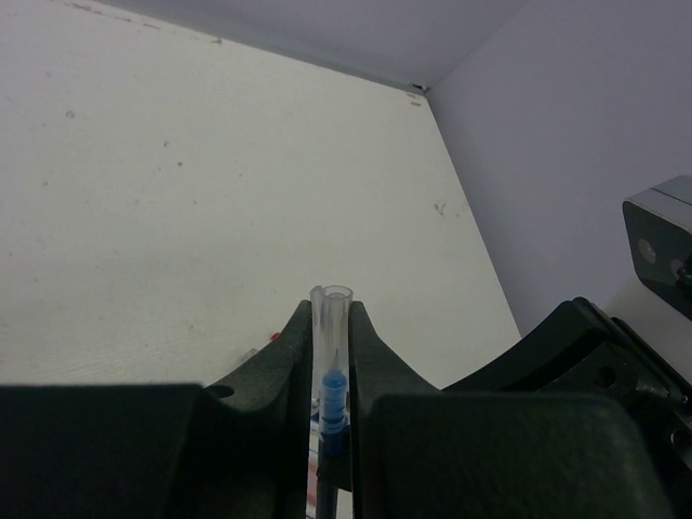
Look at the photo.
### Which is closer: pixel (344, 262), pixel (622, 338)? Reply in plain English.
Pixel (622, 338) is closest.

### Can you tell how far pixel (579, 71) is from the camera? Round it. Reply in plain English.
27 inches from the camera.

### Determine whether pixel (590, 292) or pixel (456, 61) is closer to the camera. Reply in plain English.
Closer: pixel (590, 292)

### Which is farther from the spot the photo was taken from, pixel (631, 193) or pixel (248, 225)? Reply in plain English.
Pixel (631, 193) is further away.

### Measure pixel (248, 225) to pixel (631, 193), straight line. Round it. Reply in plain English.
~23 inches

